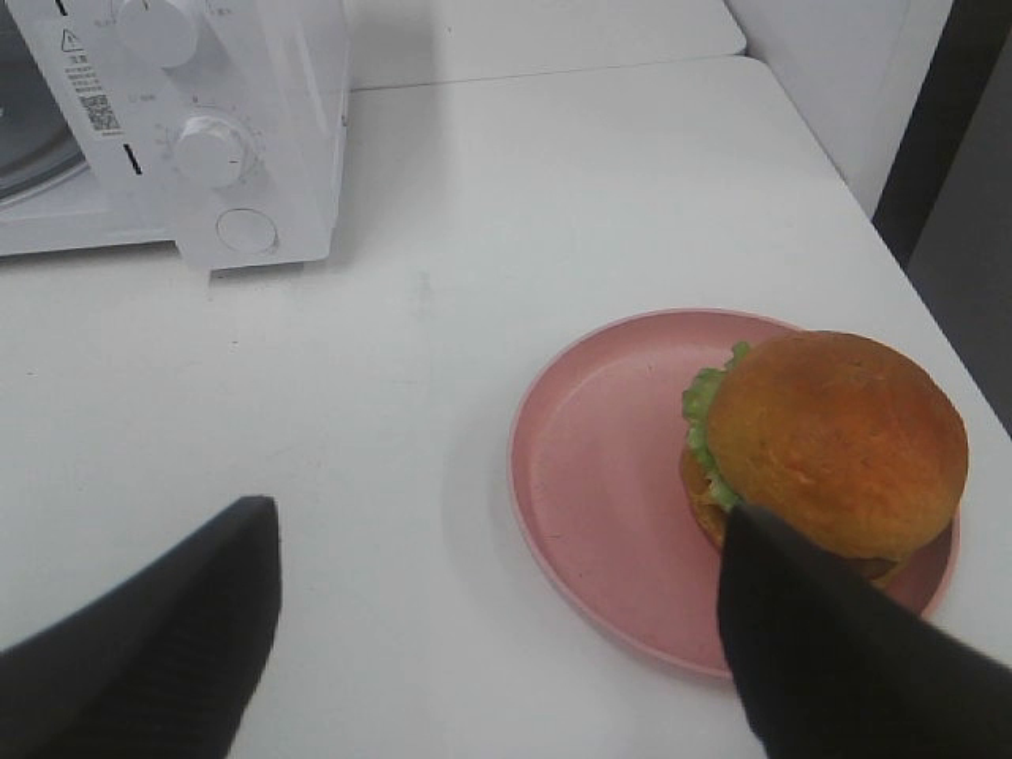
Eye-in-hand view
The round button at pixel column 247, row 230 and the glossy round pink plate at pixel column 612, row 533: distance?
1: 61 centimeters
2: 131 centimeters
3: 14 centimeters
4: 29 centimeters
=> 4
From where the camera stands, is the glossy round pink plate or the round button at pixel column 247, row 230 closer?
1: the round button
2: the glossy round pink plate
=> 2
How much jaw opening does the round button at pixel column 247, row 230 require?
1: 3 centimeters
2: 5 centimeters
3: 7 centimeters
=> 1
